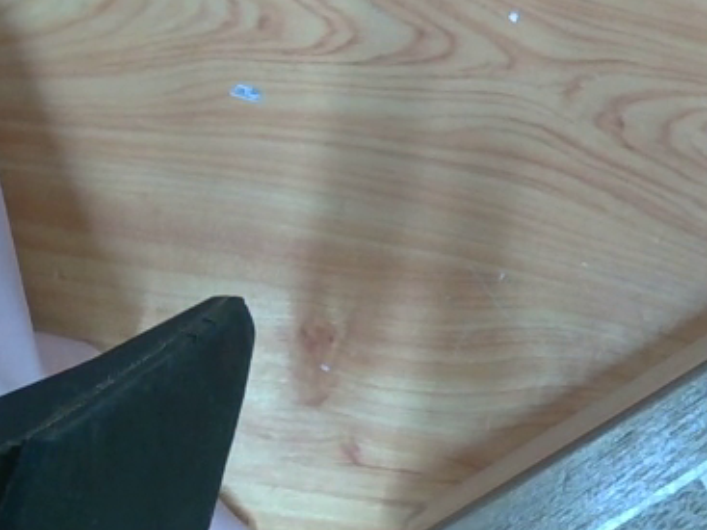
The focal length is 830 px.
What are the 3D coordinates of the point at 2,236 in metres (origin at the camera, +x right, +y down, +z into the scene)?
(-0.084, -0.007, 0.217)

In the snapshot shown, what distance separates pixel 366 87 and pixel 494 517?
12.9 cm

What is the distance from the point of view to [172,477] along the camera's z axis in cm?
12.4

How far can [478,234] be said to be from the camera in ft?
0.817

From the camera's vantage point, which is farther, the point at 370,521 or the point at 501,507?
the point at 370,521

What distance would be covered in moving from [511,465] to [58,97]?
0.557ft

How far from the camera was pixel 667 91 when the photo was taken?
24.2 cm

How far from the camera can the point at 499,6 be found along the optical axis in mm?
244

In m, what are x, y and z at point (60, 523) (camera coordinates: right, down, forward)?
(-0.030, 0.027, 0.095)

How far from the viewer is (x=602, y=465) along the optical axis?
0.225m

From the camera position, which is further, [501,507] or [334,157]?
[334,157]

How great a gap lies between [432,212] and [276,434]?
81 millimetres

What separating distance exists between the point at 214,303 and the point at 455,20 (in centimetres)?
13.8

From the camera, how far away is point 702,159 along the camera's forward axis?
0.242 m

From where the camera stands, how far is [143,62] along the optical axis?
0.253 m

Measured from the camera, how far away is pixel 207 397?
0.135 meters

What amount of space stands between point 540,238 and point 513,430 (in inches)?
2.33

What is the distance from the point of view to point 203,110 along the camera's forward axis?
253 millimetres

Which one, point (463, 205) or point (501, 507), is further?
point (463, 205)

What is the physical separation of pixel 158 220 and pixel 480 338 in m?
0.101

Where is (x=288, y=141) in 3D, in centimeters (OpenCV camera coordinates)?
(-1.8, -3.7, 25.1)
